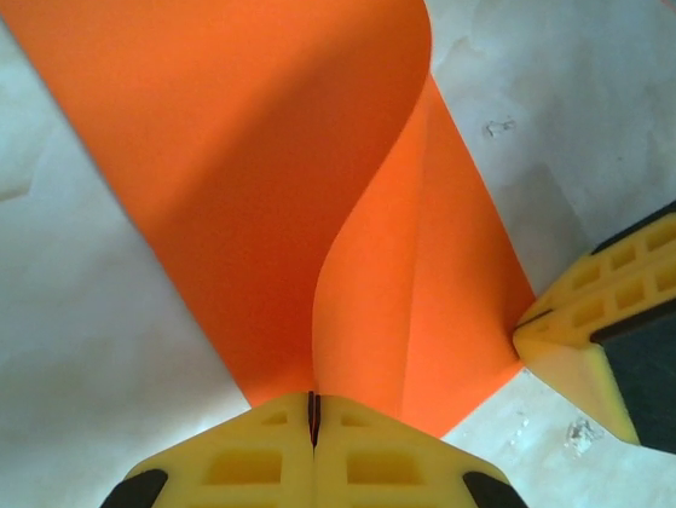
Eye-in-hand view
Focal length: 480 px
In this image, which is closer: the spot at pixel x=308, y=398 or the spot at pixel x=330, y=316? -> spot at pixel x=308, y=398
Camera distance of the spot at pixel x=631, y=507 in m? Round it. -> 0.19
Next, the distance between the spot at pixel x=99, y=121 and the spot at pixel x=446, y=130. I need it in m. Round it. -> 0.10
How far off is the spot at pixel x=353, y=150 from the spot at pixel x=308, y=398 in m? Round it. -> 0.08
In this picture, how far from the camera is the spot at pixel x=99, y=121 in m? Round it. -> 0.11
